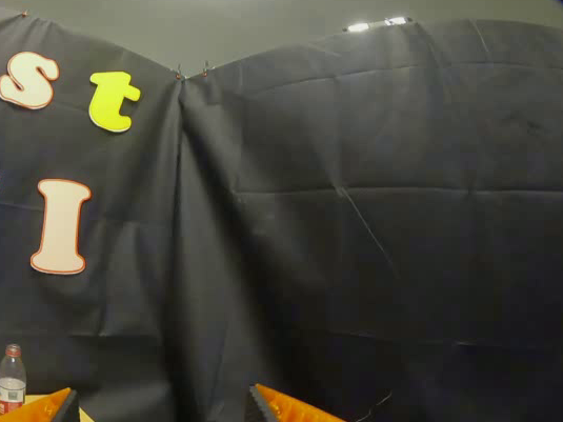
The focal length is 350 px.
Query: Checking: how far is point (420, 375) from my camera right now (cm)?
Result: I'd estimate 64.5 centimetres.
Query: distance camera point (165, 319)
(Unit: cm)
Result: 97.7 centimetres, roughly.
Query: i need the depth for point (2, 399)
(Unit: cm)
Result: Point (2, 399) sits about 39.2 centimetres away.
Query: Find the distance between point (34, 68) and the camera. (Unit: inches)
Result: That's 30.2 inches.
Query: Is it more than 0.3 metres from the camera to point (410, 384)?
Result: yes
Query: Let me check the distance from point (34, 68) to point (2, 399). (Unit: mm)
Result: roughly 1069 millimetres
